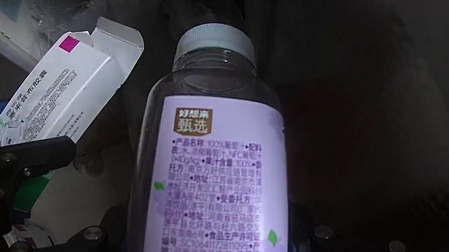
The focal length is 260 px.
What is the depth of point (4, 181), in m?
0.094
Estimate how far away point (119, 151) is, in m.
0.794
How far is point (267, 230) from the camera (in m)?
0.071
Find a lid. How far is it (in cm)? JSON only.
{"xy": [209, 35], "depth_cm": 12.1}
